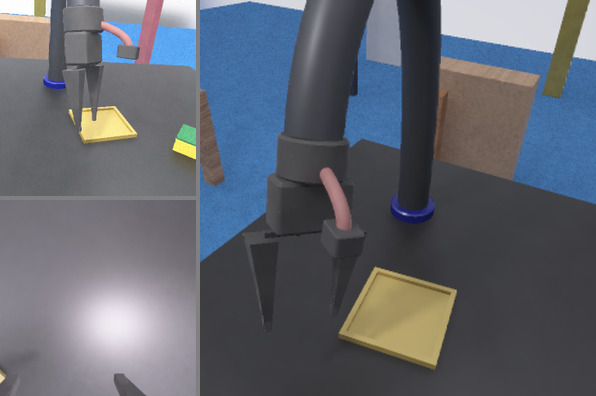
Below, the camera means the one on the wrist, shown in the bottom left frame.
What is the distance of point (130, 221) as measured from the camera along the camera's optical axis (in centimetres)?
28.3

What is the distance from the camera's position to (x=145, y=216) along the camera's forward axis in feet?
0.965

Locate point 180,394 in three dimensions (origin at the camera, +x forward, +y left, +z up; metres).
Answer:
(0.286, -0.118, -0.140)

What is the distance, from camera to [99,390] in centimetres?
23.9

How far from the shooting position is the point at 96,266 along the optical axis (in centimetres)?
25.4

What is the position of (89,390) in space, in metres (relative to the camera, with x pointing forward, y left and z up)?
(0.234, 0.011, -0.119)

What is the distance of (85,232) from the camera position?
0.831 ft

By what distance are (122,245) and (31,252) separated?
13.2cm

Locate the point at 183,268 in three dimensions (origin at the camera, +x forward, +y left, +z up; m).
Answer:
(0.312, -0.132, 0.047)

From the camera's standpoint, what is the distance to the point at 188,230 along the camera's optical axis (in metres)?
0.324

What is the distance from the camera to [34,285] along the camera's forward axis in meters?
0.219

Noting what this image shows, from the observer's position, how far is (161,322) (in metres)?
0.286

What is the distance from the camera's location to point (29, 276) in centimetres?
21.8
